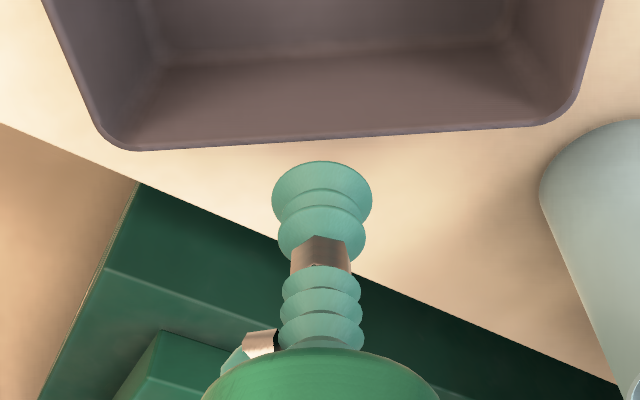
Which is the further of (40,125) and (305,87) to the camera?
(40,125)

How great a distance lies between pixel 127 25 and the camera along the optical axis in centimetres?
15.8

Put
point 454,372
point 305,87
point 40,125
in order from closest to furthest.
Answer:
point 305,87, point 40,125, point 454,372

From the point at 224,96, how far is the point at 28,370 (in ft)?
1.09

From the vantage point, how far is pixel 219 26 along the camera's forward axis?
0.17 m

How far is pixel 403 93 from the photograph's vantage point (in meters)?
0.15

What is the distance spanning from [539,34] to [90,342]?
0.871 feet

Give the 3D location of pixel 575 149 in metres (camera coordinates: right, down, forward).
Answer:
(0.101, -0.020, 0.200)

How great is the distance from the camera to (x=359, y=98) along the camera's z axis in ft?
0.50

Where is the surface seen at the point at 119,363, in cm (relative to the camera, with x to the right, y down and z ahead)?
(-11.7, 9.5, 29.4)

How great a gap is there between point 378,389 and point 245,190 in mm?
164

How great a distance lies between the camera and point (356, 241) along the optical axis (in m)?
0.11

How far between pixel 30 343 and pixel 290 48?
34.8cm

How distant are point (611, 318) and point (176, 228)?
0.700 feet

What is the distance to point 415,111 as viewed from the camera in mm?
144

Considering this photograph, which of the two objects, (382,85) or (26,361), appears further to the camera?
(26,361)

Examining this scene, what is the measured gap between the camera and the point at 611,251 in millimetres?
165

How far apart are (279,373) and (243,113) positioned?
98 mm

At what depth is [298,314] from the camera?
0.309ft

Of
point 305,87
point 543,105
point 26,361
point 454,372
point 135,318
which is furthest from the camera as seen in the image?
point 26,361

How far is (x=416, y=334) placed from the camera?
0.33 metres

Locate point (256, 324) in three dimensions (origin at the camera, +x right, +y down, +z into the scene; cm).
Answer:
(-3.4, 6.6, 27.0)

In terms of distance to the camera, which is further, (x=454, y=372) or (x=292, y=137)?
(x=454, y=372)
